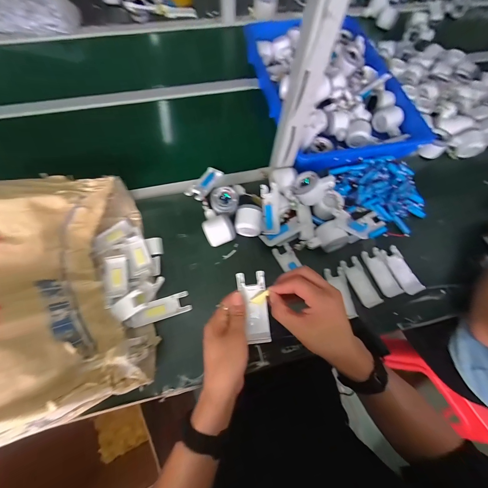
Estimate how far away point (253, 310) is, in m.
0.333
